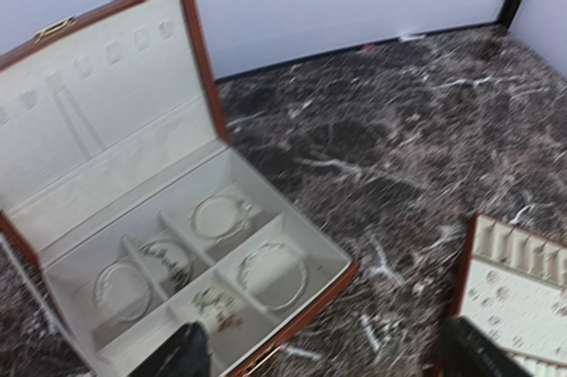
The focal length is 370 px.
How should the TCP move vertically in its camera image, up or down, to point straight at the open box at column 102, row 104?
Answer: Shift up.
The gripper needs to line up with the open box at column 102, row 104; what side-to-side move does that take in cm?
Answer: 18.0 cm to the left.
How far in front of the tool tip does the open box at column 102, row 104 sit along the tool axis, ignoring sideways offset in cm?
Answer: I'd say 19.3 cm.
